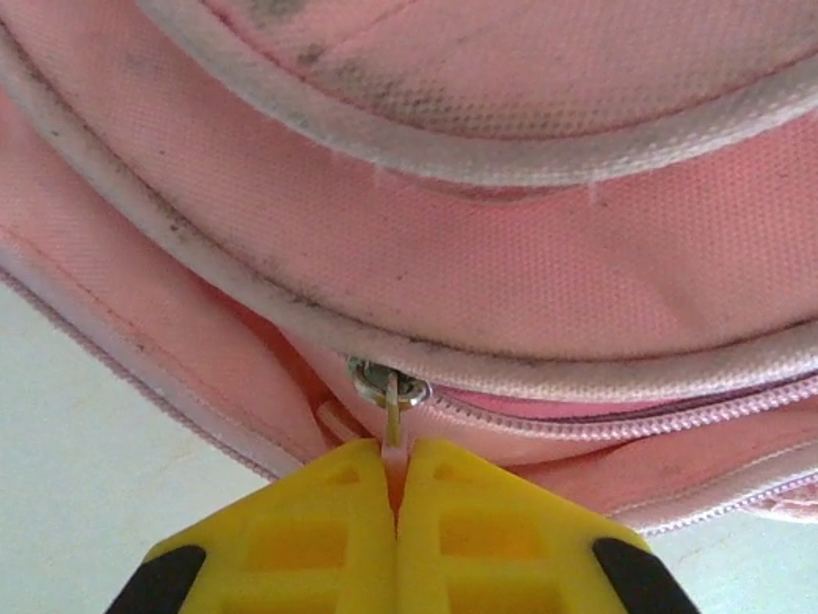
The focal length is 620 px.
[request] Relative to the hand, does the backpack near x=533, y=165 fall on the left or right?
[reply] right
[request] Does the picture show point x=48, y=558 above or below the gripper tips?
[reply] below
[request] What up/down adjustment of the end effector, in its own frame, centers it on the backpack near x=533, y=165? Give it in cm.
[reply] 4.8 up
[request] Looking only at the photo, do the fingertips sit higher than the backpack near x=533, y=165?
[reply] no
